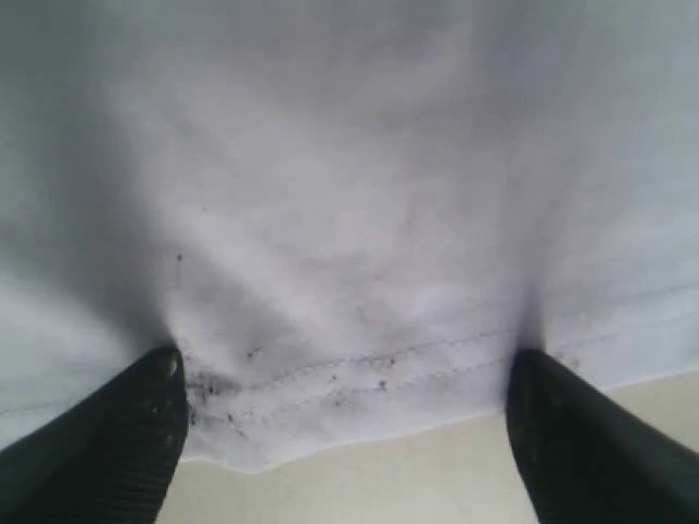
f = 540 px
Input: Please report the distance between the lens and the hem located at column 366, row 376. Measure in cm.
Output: roughly 12.1 cm
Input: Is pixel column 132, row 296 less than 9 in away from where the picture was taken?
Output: yep
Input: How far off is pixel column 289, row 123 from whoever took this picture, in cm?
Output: roughly 10.9 cm
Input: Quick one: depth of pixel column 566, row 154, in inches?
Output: roughly 4.3 in
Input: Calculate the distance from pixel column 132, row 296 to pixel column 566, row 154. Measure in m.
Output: roughly 0.096 m
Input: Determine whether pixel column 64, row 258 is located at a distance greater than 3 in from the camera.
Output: yep
